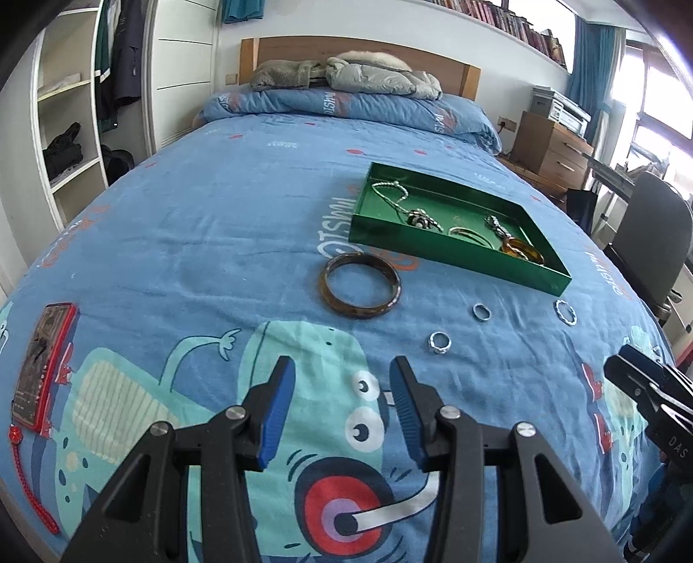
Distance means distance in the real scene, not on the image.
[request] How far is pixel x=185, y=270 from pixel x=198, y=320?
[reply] ~7.1 cm
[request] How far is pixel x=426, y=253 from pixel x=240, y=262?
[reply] ~19.8 cm
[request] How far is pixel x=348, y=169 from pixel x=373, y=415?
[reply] ~43.9 cm
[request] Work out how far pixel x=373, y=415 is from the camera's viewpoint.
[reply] ~16.8 cm
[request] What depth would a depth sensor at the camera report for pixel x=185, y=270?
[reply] ~23.8 cm
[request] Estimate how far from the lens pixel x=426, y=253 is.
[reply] ~28.3 cm
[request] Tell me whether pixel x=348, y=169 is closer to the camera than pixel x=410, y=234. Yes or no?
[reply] no
